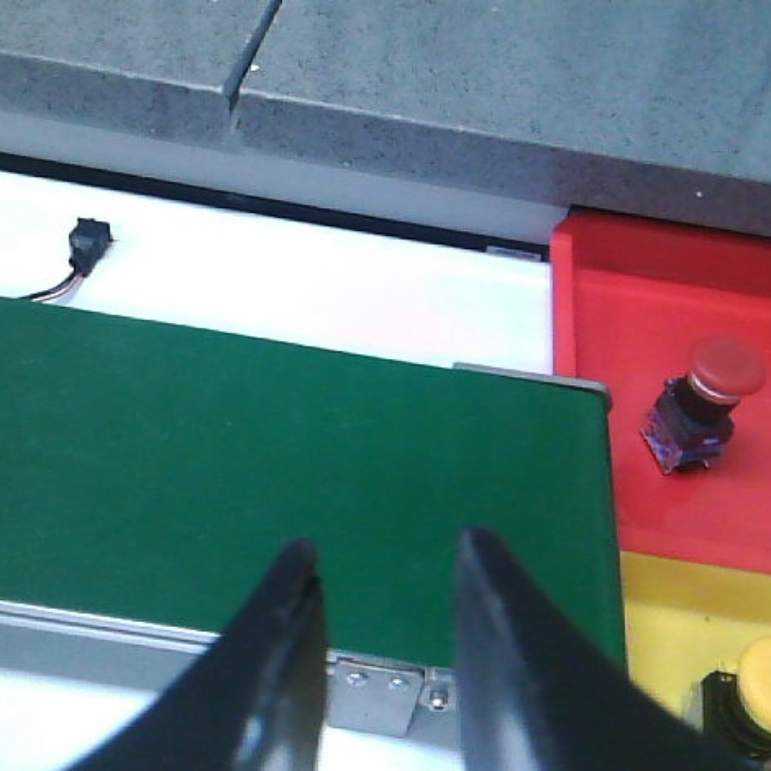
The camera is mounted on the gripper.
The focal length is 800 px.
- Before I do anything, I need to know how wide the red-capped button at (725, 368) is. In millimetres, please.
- 35 millimetres
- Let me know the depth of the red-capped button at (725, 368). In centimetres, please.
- 38.8 centimetres
